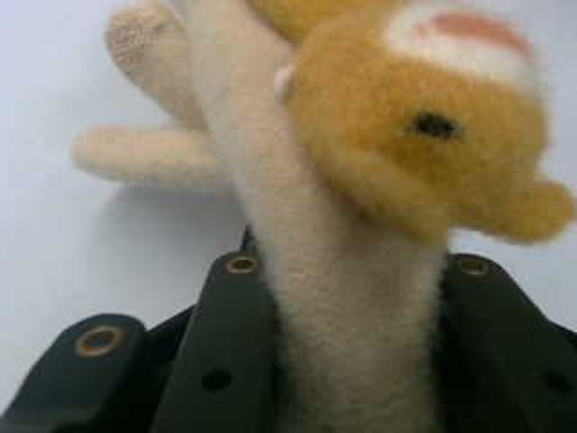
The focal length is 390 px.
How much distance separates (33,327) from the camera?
13.0 cm

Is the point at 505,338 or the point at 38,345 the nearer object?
the point at 505,338

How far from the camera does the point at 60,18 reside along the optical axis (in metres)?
0.163

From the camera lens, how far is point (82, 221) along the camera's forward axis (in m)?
0.140

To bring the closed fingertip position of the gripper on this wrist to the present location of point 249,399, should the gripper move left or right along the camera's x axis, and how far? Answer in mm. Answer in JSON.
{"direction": "left", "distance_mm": 21}

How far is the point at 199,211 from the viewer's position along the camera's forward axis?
142 mm

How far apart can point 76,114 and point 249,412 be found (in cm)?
14.3

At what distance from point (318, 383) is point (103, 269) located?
9.7 cm

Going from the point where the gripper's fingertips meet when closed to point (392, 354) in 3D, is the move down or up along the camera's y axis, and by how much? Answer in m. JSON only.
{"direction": "down", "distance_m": 0.022}

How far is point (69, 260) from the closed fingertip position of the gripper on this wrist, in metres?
0.094

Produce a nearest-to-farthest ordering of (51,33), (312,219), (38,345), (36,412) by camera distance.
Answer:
(36,412), (312,219), (38,345), (51,33)

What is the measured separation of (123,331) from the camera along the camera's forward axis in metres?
0.064

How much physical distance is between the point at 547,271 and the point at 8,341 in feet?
0.607

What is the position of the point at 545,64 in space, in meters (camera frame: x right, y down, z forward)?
(0.111, -0.066, 0.161)

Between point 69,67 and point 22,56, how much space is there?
19 mm

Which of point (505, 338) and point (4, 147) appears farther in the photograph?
point (4, 147)

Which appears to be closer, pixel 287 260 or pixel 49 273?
pixel 287 260

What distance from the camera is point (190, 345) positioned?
6.0 centimetres

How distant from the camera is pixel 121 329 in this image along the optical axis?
0.212 ft

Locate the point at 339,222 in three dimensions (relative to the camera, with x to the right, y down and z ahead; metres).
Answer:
(0.009, 0.001, 0.070)

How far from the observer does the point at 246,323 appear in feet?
0.212

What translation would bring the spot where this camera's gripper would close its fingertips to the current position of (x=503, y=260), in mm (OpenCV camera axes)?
(63, 14, 28)

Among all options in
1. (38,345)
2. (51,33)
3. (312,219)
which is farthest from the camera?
(51,33)

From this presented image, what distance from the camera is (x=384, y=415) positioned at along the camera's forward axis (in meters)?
0.065

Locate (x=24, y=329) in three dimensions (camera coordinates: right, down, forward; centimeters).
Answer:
(-8.5, 3.6, 13.0)

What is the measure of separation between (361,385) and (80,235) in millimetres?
113
